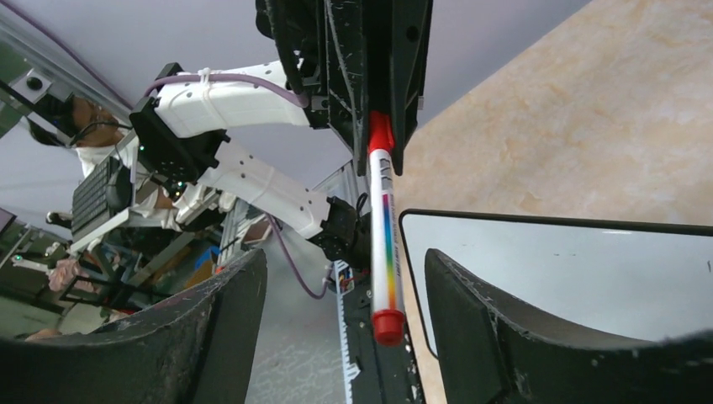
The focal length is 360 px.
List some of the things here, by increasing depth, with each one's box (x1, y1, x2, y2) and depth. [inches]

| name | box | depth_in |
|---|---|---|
| whiteboard | [399, 210, 713, 356] | 10.1 |
| black keyboard | [71, 158, 122, 240] | 32.8 |

